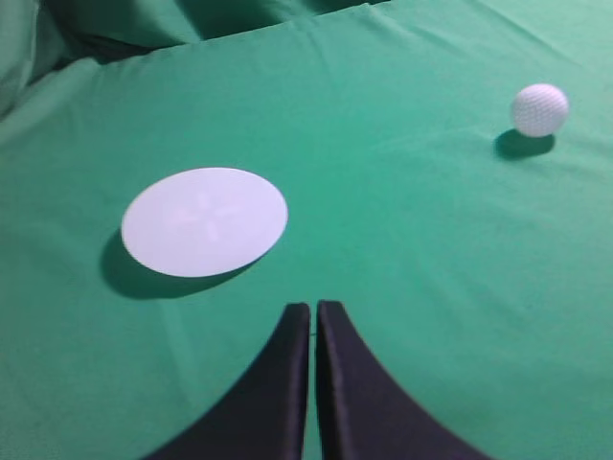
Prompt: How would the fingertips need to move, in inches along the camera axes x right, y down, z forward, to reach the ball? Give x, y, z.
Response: [6.8, -4.3, 9.2]

